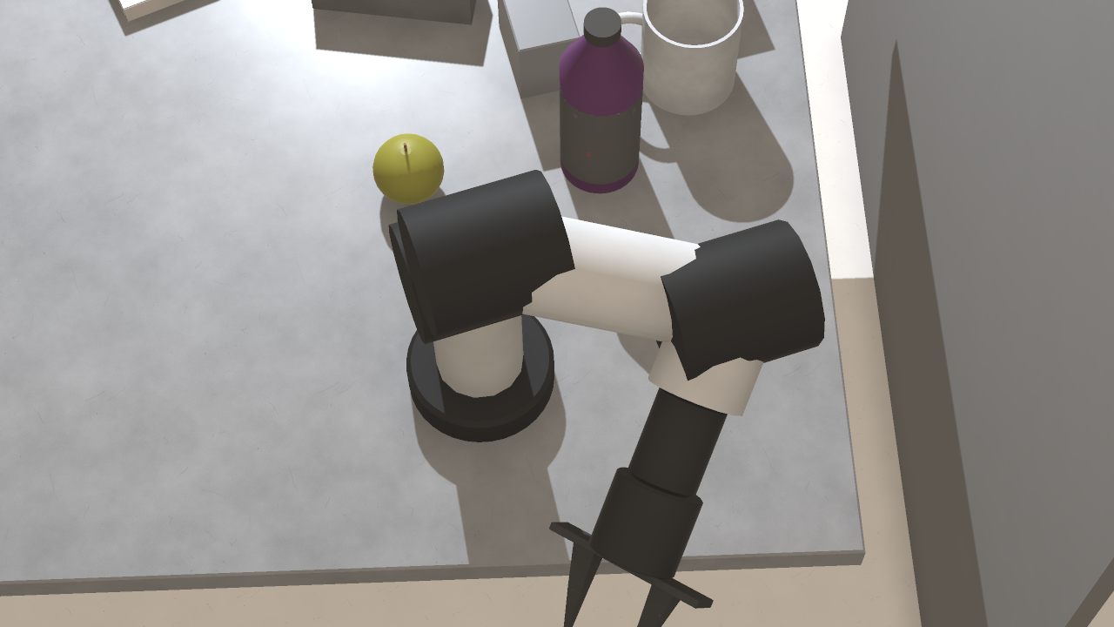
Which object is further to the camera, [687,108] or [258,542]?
[687,108]

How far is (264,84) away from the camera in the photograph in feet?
5.476

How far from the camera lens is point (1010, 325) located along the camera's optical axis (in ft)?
5.705

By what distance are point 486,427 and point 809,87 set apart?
1.263 m

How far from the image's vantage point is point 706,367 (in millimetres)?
1238

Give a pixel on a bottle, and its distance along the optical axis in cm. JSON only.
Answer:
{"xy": [600, 105], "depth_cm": 149.4}

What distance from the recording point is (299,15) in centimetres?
170.7

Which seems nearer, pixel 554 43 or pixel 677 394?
pixel 677 394

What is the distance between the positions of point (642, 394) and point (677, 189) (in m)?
0.203

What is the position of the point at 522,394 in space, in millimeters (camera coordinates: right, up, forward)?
(-28, -65, 1476)

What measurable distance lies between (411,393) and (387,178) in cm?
19.3

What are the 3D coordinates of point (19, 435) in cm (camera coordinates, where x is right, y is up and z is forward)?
(-43.9, -10.0, 150.1)

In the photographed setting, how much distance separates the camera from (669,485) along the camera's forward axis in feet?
4.129

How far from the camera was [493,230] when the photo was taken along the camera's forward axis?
47.60 inches

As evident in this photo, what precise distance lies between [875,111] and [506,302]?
4.167 feet

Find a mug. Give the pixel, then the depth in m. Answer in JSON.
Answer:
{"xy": [687, 66], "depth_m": 1.586}

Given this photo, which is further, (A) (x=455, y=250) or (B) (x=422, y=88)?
(B) (x=422, y=88)

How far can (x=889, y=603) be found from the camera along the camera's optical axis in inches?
87.35

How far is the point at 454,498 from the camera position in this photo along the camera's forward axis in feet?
4.826
